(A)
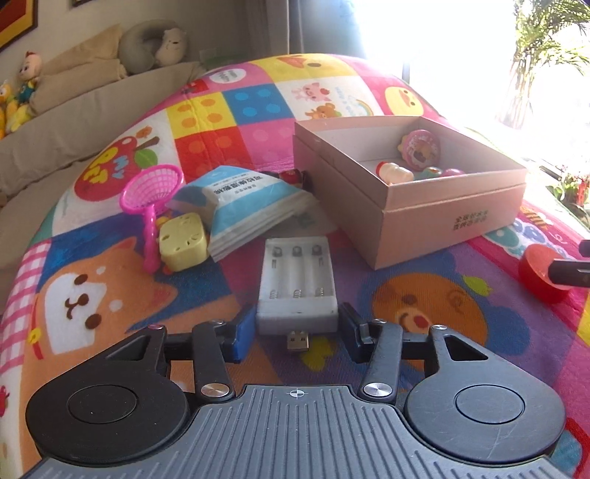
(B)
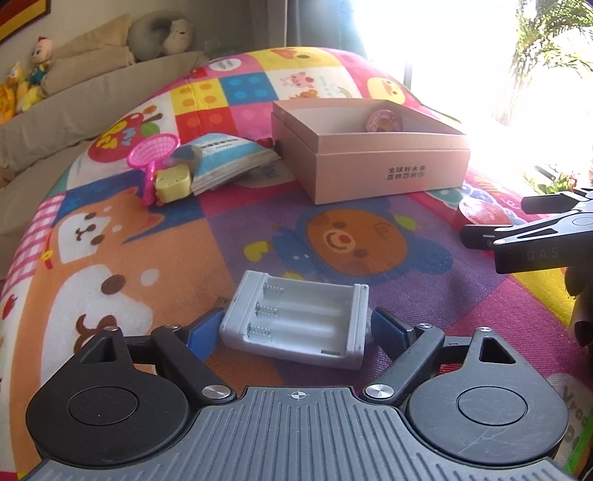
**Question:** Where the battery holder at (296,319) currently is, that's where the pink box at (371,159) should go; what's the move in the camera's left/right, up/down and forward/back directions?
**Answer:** Left by 6.7 cm, down by 11.5 cm and back by 10.1 cm.

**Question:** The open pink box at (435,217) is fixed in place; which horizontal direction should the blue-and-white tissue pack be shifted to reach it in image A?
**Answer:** Right.

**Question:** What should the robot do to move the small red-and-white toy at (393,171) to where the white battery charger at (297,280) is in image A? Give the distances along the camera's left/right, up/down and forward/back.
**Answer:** Left by 10.6 cm, down by 9.9 cm and back by 13.2 cm.

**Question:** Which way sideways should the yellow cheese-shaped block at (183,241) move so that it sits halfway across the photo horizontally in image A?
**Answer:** Right.

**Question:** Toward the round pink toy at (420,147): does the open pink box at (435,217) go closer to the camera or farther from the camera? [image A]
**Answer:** Farther.

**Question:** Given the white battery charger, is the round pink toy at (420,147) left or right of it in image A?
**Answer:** Right.

